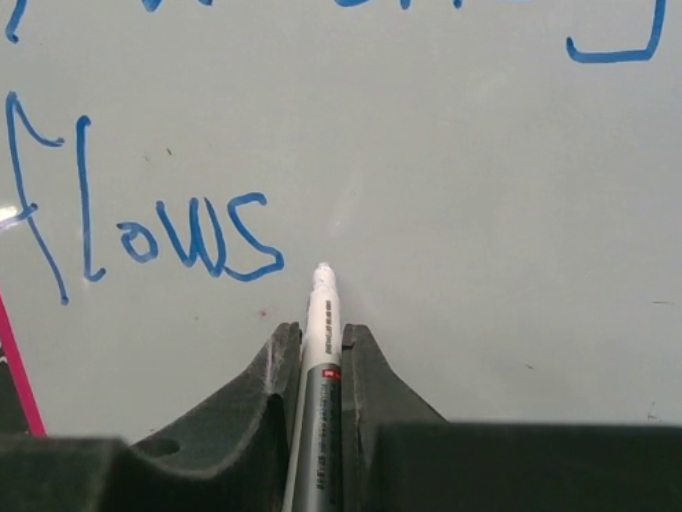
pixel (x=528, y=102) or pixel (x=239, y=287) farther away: pixel (x=239, y=287)
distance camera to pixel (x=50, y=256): 235 mm
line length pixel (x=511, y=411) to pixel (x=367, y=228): 95 mm
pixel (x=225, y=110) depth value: 205 mm
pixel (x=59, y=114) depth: 211 mm
